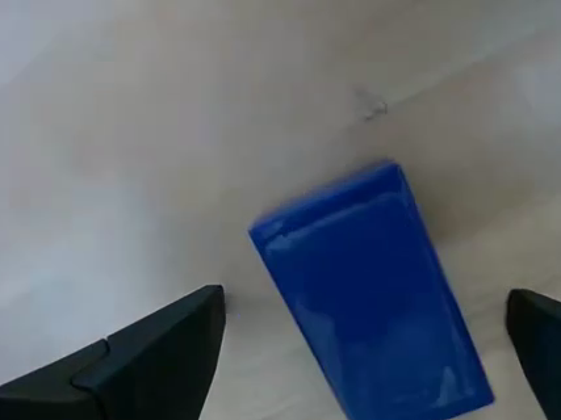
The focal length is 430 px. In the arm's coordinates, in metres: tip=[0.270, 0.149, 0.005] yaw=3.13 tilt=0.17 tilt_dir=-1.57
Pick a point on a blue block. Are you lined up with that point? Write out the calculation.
Blue block: pixel (371, 320)
Where the gripper would land: (366, 312)
Gap right in the picture ≈ -0.001 m
Gap up in the picture ≈ 0.005 m
Picture right, in the arm's axes = (cos(yaw), sin(yaw)) = (cos(3.13), sin(3.13)) = (-1.000, 0.012)
Picture up, in the arm's axes = (-sin(yaw), cos(yaw)) = (-0.012, -1.000)
Move = gap right · picture right + gap up · picture up = -0.001 · (-1.000, 0.012) + 0.005 · (-0.012, -1.000) = (0.001, -0.005) m
New position = tip + move = (0.270, 0.149) + (0.001, -0.005) = (0.271, 0.144) m
Length of the move = √(0.001² + (-0.005)²) = 0.005 m
Lined up (within 0.02 m)? 0.005 < 0.02, so yes
